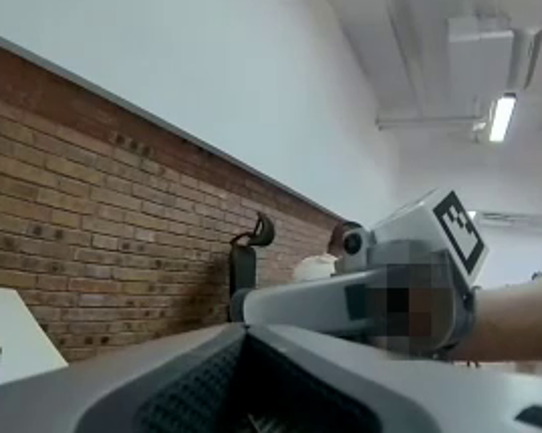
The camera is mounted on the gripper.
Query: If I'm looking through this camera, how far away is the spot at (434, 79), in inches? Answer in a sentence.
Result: The camera is separated from the spot at (434, 79) by 117.0in.
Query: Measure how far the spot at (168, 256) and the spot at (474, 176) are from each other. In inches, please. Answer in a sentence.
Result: distance from the spot at (168, 256) to the spot at (474, 176) is roughly 176.9in
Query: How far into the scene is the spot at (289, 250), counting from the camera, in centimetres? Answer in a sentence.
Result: The distance between the lens and the spot at (289, 250) is 216.9cm.
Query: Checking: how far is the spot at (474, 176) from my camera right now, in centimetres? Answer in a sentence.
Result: Measured from the camera, the spot at (474, 176) is 406.0cm away.
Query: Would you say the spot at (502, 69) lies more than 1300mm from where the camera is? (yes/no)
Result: Yes
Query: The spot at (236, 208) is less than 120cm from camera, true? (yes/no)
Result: No
